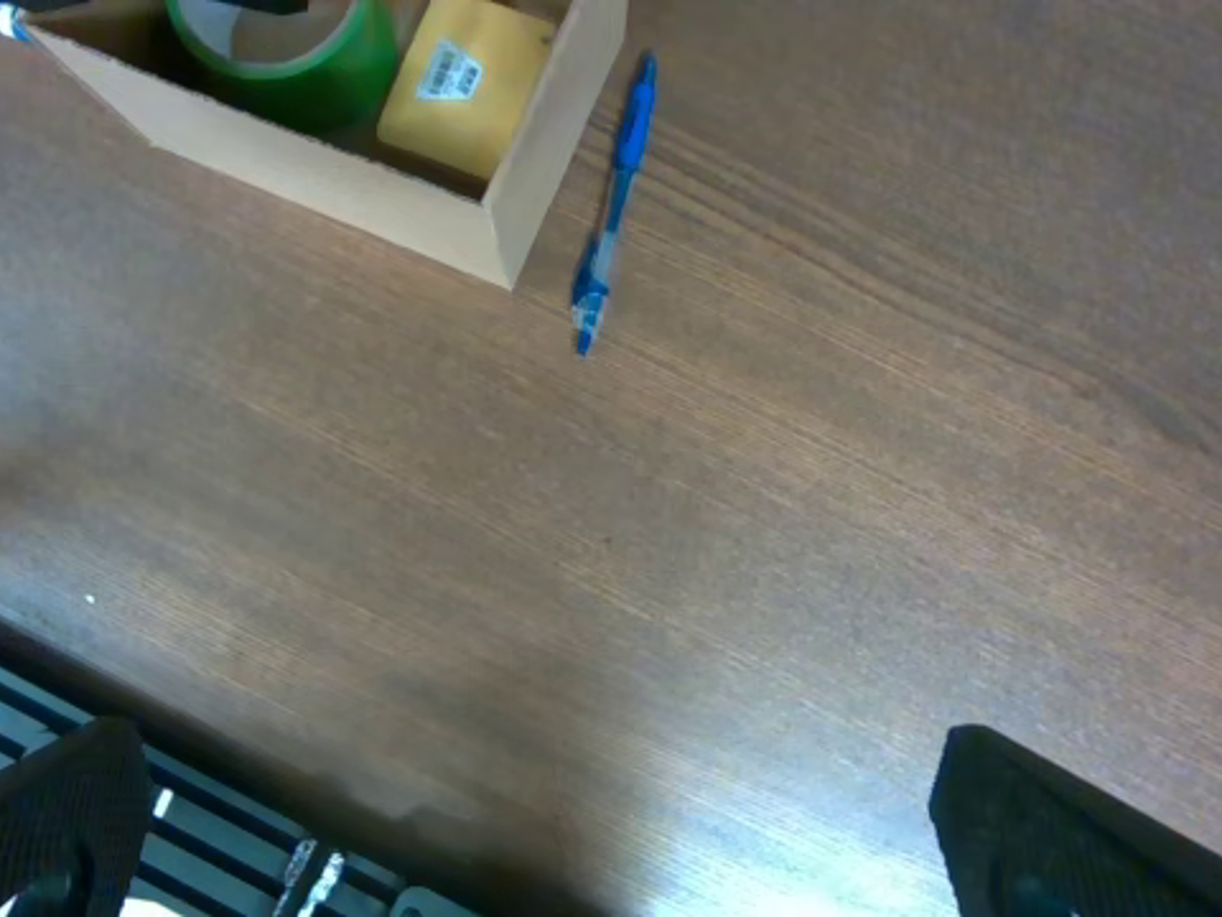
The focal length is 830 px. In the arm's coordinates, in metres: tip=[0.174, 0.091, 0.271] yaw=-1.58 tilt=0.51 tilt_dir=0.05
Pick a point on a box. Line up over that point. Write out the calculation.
Box: pixel (344, 177)
Where the gripper would land: (567, 582)
Gap right in the image ≈ -0.085 m
Gap up in the image ≈ 0.159 m
Image right, in the arm's axes = (cos(yaw), sin(yaw)) = (cos(-1.58), sin(-1.58)) = (-0.009, -1.000)
Image up, in the arm's axes = (-sin(yaw), cos(yaw)) = (1.000, -0.009)
Move = gap right × image right + gap up × image up = -0.085 × (-0.009, -1.000) + 0.159 × (1.000, -0.009) = (0.160, 0.084) m
Goal = tip + move = (0.174, 0.091) + (0.160, 0.084) = (0.334, 0.175) m
Length of the move = √(0.160² + 0.084²) = 0.181 m
Already lined up (within 0.02 m)? 0.181 ≥ 0.02, so no
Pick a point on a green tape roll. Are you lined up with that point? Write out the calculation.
Green tape roll: pixel (316, 90)
Where the gripper would land: (567, 582)
Gap right in the image ≈ -0.111 m
Gap up in the image ≈ 0.217 m
Image right, in the arm's axes = (cos(yaw), sin(yaw)) = (cos(-1.58), sin(-1.58)) = (-0.009, -1.000)
Image up, in the arm's axes = (-sin(yaw), cos(yaw)) = (1.000, -0.009)
Move = gap right × image right + gap up × image up = -0.111 × (-0.009, -1.000) + 0.217 × (1.000, -0.009) = (0.218, 0.109) m
Goal = tip + move = (0.174, 0.091) + (0.218, 0.109) = (0.392, 0.200) m
Length of the move = √(0.218² + 0.109²) = 0.244 m
Lined up (within 0.02 m)? 0.244 ≥ 0.02, so no
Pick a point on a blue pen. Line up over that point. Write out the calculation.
Blue pen: pixel (640, 105)
Where the gripper would land: (567, 582)
Gap right in the image ≈ 0.033 m
Gap up in the image ≈ 0.221 m
Image right, in the arm's axes = (cos(yaw), sin(yaw)) = (cos(-1.58), sin(-1.58)) = (-0.009, -1.000)
Image up, in the arm's axes = (-sin(yaw), cos(yaw)) = (1.000, -0.009)
Move = gap right × image right + gap up × image up = 0.033 × (-0.009, -1.000) + 0.221 × (1.000, -0.009) = (0.221, -0.035) m
Goal = tip + move = (0.174, 0.091) + (0.221, -0.035) = (0.395, 0.056) m
Length of the move = √(0.221² + (-0.035)²) = 0.224 m
Already lined up (within 0.02 m)? 0.224 ≥ 0.02, so no
